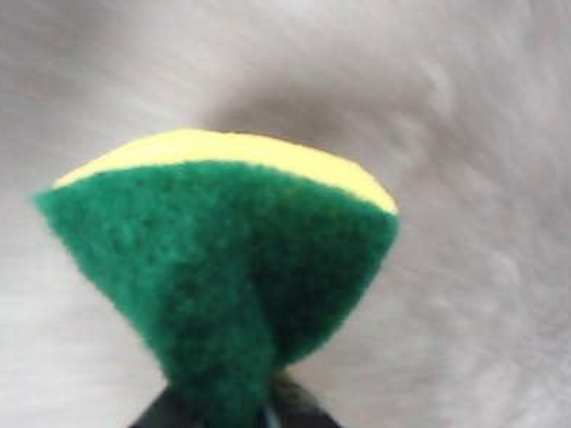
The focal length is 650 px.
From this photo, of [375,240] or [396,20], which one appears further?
[396,20]

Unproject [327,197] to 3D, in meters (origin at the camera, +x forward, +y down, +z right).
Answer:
(0.106, -0.003, 0.007)

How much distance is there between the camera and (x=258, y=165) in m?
0.103

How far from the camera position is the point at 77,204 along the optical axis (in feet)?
0.342

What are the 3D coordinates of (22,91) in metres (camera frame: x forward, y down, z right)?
(0.160, -0.031, -0.066)

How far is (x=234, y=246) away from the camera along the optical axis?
10.1 cm

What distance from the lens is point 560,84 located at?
150 millimetres

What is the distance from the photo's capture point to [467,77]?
0.494 ft

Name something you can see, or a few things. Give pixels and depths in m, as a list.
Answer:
- cloth (221, 243): 0.100 m

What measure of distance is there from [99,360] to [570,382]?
0.115 metres

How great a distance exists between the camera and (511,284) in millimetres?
155

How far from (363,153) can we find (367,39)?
2.5 cm

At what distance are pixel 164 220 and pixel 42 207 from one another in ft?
0.082

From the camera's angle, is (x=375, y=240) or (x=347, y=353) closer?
(x=375, y=240)

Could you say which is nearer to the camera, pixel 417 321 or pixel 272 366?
pixel 272 366

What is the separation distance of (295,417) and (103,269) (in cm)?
3.8

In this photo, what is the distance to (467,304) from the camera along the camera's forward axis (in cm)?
15.6

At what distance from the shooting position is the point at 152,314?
0.326 feet
